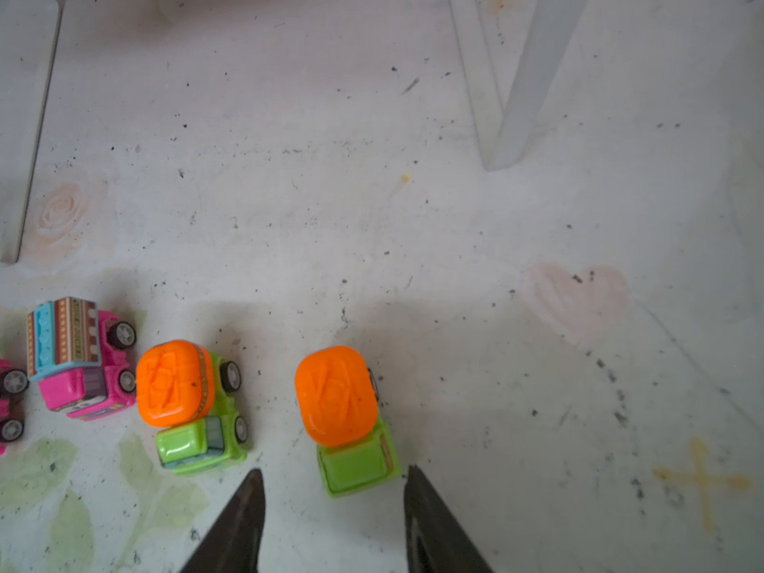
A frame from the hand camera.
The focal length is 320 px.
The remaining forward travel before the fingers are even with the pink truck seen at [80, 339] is 5.8 centimeters.
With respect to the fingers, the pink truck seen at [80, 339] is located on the left.
